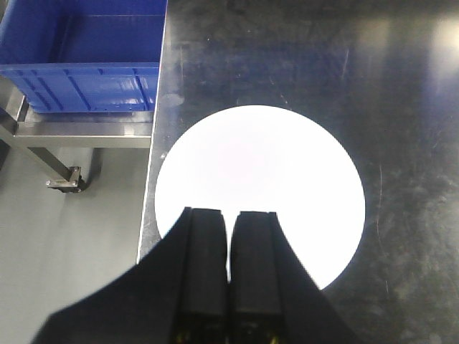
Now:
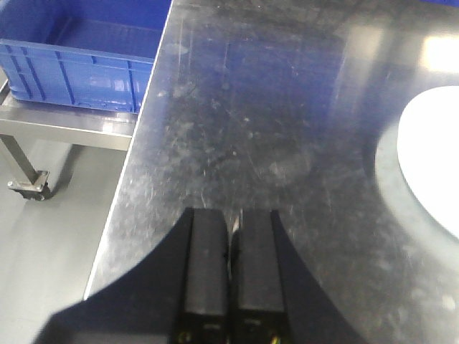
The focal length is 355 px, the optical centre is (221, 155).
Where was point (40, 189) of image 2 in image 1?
[76, 184]
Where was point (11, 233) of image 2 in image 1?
[58, 225]
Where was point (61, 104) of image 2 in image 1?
[78, 111]
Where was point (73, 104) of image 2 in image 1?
[90, 110]
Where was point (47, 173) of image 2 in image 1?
[79, 168]
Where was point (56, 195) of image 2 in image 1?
[91, 185]
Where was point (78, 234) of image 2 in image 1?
[117, 219]
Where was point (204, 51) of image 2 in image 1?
[198, 98]
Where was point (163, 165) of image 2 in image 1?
hidden
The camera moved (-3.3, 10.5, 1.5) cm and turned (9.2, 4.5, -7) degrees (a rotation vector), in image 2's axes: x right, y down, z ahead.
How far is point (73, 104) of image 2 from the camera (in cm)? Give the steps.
In image 1: (90, 110)
Lens distortion: small
With the camera's turn undone = (90, 110) rotated by (-9.2, -4.5, 7) degrees = (62, 149)
Parallax in y = 149 - 104 = 45 px
Pixels from centre = 149 - 155 = -6 px
Depth = (focal length * move down - pixels from centre * move ahead) / parallax = (355 * 10.5 - (-6) * 1.5) / 45 = (3727.5 - (-9)) / 45 = 3736.5 / 45 = 83.0 cm
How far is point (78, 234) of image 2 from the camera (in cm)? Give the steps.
In image 1: (117, 219)
Lens distortion: small
With the camera's turn undone = (117, 219) rotated by (-9.2, -4.5, 7) degrees = (70, 267)
Parallax in y = 267 - 234 = 33 px
Pixels from centre = 267 - 155 = 112 px
Depth = (focal length * move down - pixels from centre * move ahead) / parallax = (355 * 10.5 - 112 * 1.5) / 33 = (3727.5 - 168) / 33 = 3559.5 / 33 = 107.9 cm
